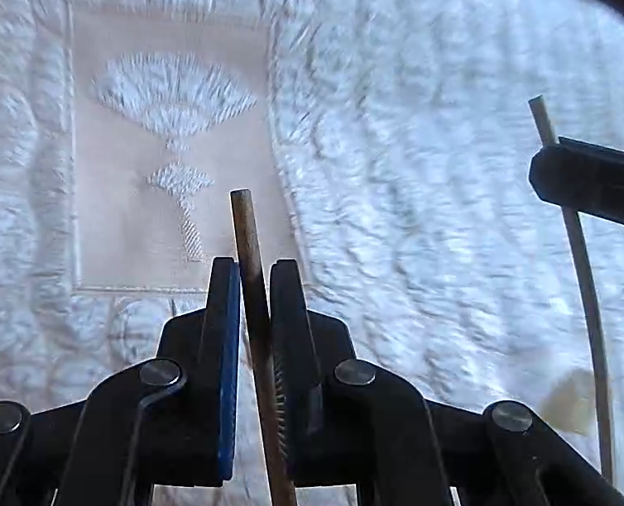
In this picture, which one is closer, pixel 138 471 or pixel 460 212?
pixel 138 471

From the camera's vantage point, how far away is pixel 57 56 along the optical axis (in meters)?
0.196

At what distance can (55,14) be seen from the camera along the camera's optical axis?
18.8 cm

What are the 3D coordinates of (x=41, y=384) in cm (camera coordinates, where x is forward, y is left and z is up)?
(17.0, 9.9, -5.4)

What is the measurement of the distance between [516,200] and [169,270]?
0.213 m

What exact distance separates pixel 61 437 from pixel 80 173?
160 mm

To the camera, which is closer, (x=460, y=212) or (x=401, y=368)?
(x=401, y=368)

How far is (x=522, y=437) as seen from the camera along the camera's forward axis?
7.2 centimetres

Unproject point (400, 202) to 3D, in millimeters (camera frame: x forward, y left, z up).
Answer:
(264, -47, 25)

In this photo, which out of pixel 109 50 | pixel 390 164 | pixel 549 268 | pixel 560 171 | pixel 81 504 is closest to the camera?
pixel 81 504

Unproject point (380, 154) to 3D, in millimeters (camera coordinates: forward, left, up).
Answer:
(268, -37, 52)

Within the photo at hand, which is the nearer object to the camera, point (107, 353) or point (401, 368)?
point (107, 353)

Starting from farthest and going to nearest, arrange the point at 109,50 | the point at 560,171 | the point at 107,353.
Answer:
1. the point at 109,50
2. the point at 107,353
3. the point at 560,171

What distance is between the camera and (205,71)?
0.228m

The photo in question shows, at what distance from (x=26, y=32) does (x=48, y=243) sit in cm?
9.6

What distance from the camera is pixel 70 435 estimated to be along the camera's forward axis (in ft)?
0.224

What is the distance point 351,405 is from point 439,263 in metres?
0.192

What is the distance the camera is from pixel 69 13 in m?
0.191

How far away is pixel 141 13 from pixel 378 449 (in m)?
0.212

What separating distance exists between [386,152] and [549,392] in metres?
0.165

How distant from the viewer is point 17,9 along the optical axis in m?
0.179

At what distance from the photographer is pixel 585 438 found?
0.846 ft

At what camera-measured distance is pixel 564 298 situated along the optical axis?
0.288 metres
